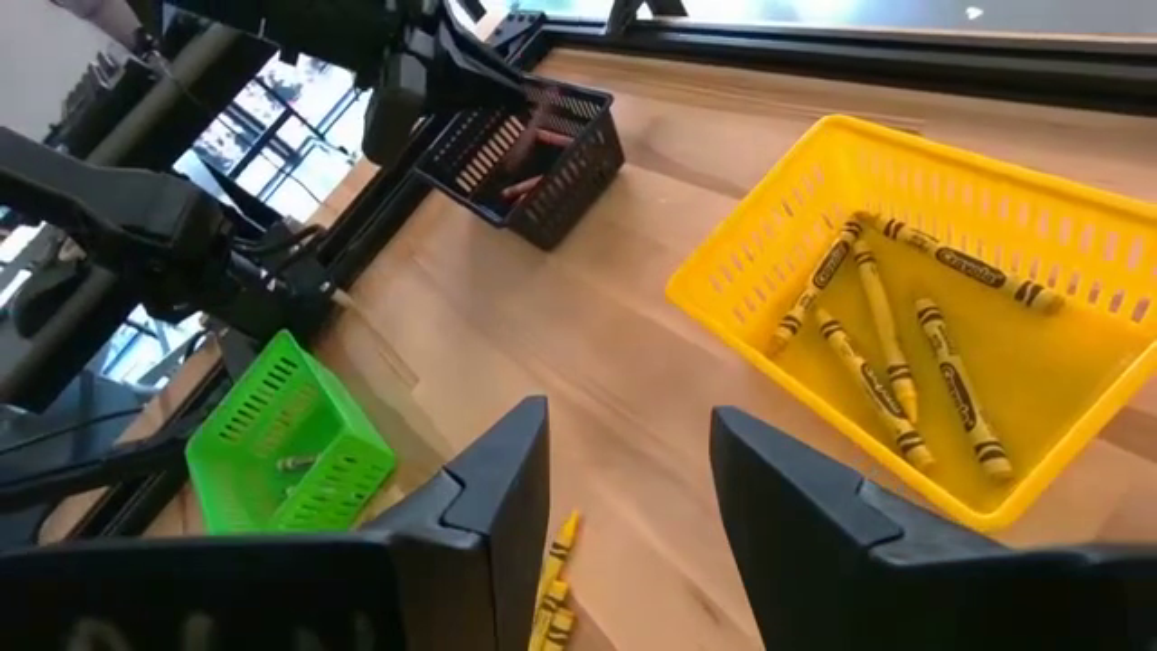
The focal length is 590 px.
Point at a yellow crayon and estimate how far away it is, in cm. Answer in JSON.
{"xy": [910, 443], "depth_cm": 22.3}
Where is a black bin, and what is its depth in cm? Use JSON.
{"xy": [463, 165], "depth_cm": 48.3}
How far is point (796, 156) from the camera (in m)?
0.264
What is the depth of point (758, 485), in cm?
8.4
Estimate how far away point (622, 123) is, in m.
0.442
